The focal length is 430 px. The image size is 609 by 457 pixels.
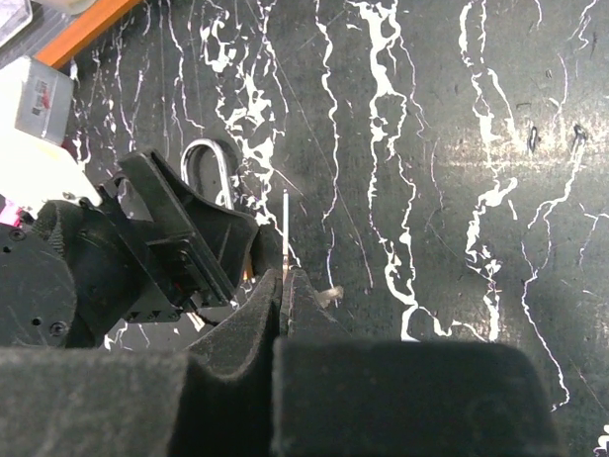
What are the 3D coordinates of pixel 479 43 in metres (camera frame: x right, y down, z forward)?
(0.100, -0.106, 0.243)

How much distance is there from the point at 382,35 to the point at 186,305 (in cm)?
20.5

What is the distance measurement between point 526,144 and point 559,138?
16 millimetres

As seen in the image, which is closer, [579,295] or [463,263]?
[579,295]

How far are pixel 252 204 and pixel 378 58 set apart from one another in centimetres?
13.5

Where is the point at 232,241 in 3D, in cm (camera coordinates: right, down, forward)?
(-4.8, 0.9, 28.5)

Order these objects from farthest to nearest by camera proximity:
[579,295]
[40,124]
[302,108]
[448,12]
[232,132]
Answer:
[232,132] > [302,108] > [448,12] > [579,295] > [40,124]

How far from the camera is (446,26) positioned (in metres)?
0.251

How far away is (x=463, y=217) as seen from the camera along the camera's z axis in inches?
9.89

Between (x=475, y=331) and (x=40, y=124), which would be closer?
(x=40, y=124)

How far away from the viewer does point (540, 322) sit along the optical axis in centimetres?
23.4

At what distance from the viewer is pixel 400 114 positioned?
26.7 centimetres

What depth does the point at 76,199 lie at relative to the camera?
21.4cm

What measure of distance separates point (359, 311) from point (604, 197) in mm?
154

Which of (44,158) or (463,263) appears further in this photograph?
(463,263)

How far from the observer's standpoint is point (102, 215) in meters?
0.214

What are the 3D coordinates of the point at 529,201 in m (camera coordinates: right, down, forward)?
(0.124, -0.015, 0.234)

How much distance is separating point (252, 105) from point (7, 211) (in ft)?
1.105

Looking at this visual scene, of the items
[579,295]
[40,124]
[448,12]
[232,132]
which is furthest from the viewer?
[232,132]

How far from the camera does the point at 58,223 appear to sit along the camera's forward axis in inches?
7.63

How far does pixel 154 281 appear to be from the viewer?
0.763ft

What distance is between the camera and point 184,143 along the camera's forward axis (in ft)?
1.174
